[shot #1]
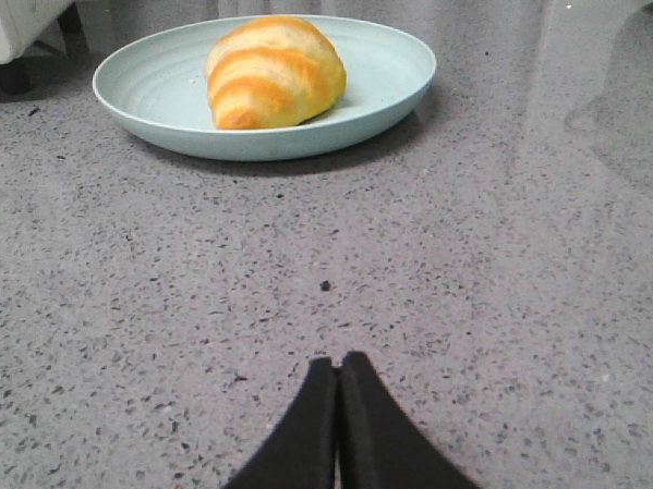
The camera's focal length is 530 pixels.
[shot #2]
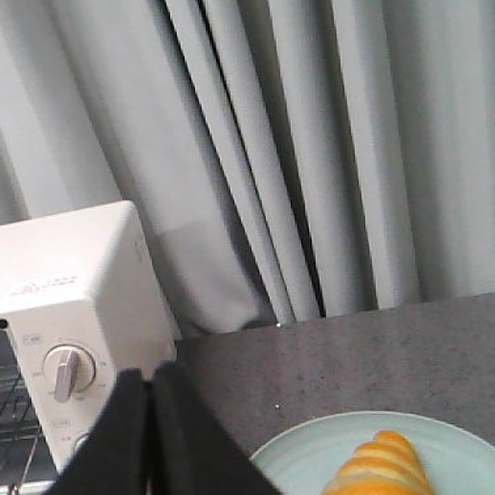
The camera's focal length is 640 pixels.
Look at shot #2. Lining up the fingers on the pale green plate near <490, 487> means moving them 9 in right and 10 in down.
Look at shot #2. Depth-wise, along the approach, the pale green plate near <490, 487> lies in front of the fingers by 10 in.
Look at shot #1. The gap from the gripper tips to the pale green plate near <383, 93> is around 10 in.
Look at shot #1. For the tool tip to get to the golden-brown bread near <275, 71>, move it 1 in left, 2 in up and 8 in forward.
